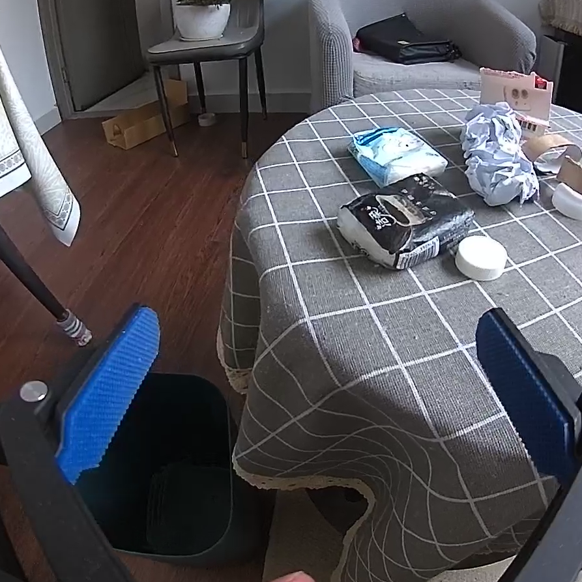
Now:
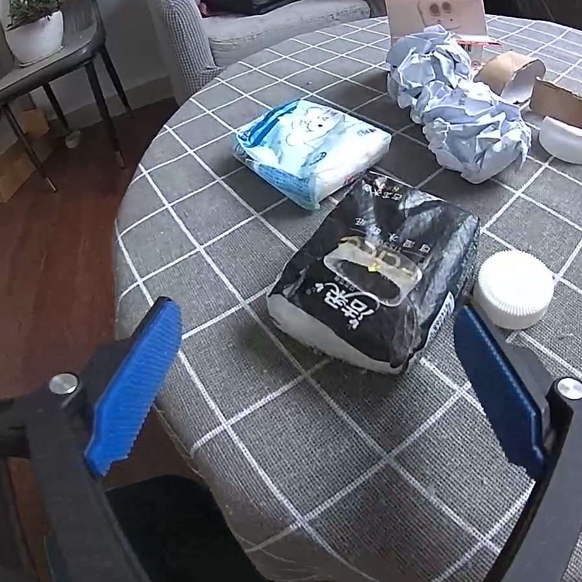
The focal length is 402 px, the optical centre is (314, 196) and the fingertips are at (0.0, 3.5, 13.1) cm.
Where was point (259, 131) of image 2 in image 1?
[367, 138]
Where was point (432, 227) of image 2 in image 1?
[443, 206]
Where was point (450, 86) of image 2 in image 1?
[496, 142]
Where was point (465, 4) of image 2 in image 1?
[537, 94]
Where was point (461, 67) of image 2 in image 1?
[509, 133]
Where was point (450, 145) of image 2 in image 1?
[478, 174]
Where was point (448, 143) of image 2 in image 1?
[477, 172]
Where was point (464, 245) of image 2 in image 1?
[458, 222]
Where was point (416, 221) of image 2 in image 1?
[435, 200]
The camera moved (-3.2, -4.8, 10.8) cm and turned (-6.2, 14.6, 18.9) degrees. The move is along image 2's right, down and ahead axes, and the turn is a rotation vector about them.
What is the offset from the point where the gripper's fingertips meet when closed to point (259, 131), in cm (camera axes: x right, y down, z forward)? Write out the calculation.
Match in image 1: (367, 138)
Lens distortion: small
Corrected for the turn = (367, 138) rotated by (6.2, -14.6, -18.9) degrees = (236, 95)
Disparity in y = 95 − 131 = -36 px
Pixels from centre = 95 − 196 = -101 px
Depth = (focal length × move down − pixels from centre × move ahead) ÷ disparity = (402 × (-4.8) − (-101) × 10.8) ÷ (-36) = (-1929.6 − (-1090.8)) ÷ (-36) = -838.8 ÷ (-36) = 23.3 cm
Right of the camera = (x − centre x) × depth ÷ focal length = (259 − 314) × 23.3 ÷ 402 = -3.2 cm
Down from the camera = (y − centre y) × depth ÷ focal length = (131 − 196) × 23.3 ÷ 402 = -3.8 cm
Offset = (right, down, depth) − fingertips = (-3.2, -3.8, 23.3) − (0.0, 3.5, 13.1) = (-3.2, -7.3, 10.2) cm
If I closed now, would that point be between the fingertips? no
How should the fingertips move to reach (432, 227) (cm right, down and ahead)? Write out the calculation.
Match in image 1: (443, 206)
Lens distortion: small
Corrected for the turn = (443, 206) rotated by (6.2, -14.6, -18.9) degrees = (328, 139)
Disparity in x = 328 − 432 = -104 px
Pixels from centre = 328 − 314 = 14 px
Depth = (focal length × move right − pixels from centre × move ahead) ÷ disparity = (402 × (-3.2) − 14 × 10.8) ÷ (-104) = (-1286.4 − 151.2) ÷ (-104) = -1437.6 ÷ (-104) = 13.8 cm
Right of the camera ≈ 4.2 cm
Down from the camera ≈ 1.1 cm
Offset = (right, down, depth) − fingertips = (4.2, 1.1, 13.8) − (0.0, 3.5, 13.1) = (4.2, -2.4, 0.7) cm
If I closed now, would that point be between the fingertips? no
